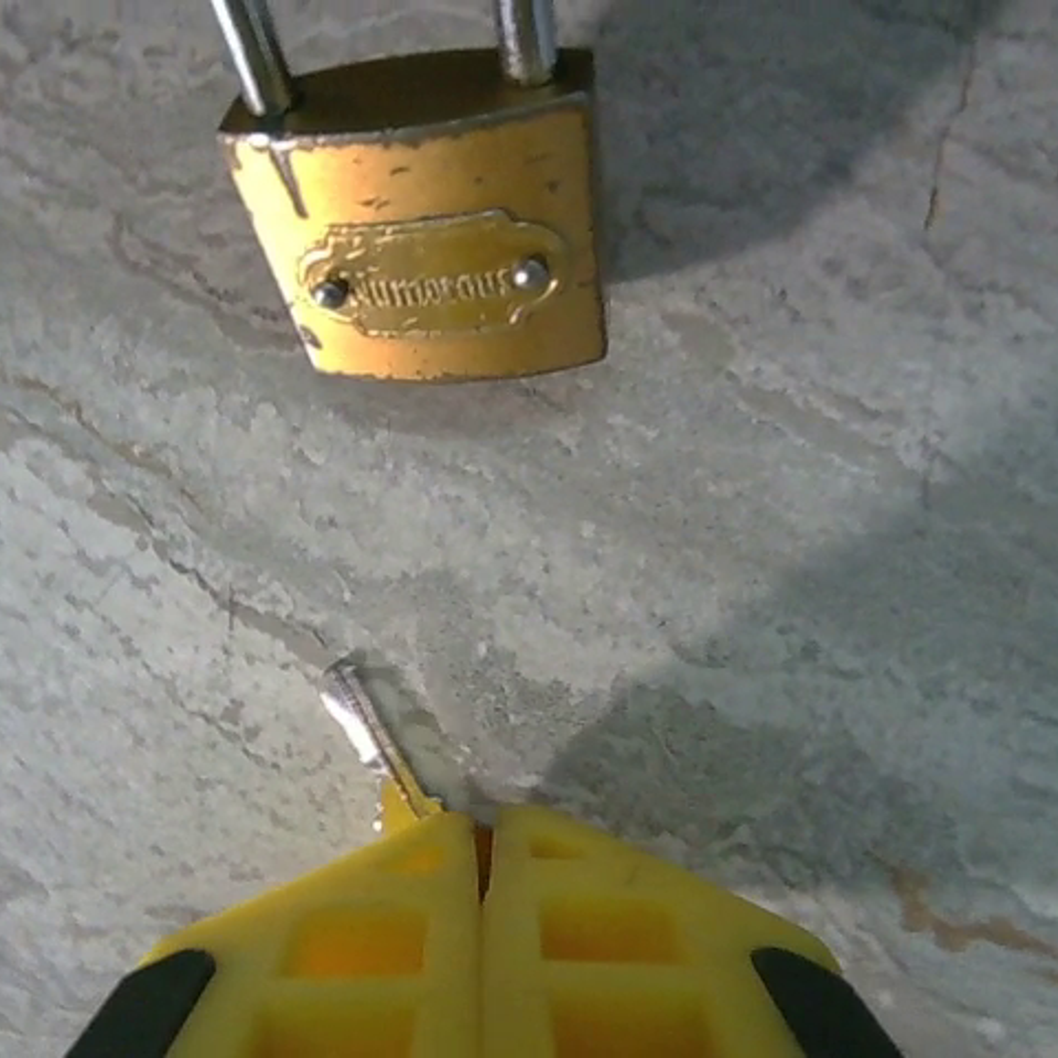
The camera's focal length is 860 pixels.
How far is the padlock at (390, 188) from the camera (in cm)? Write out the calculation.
Physical size ~ 2.9 cm
Edge pixels: (239, 194), (593, 181)
Size in pixels = sqrt((593 - 239)**2 + (194 - 181)**2) = 354 px
Depth = focal length * physical size / size in pixels = 860 * 2.9 / 354 = 7.0 cm
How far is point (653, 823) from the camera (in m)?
0.093
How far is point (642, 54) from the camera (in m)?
0.084
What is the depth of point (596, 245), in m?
0.072
